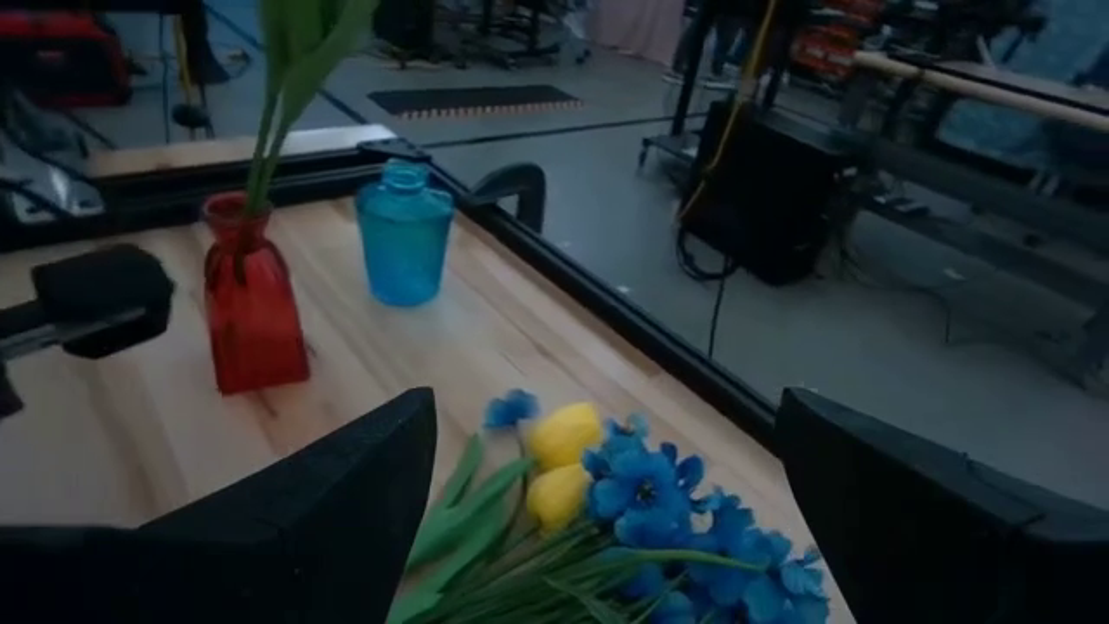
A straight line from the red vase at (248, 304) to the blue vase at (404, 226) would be 5 inches long.
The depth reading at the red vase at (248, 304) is 12 inches.
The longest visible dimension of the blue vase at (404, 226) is 4 inches.
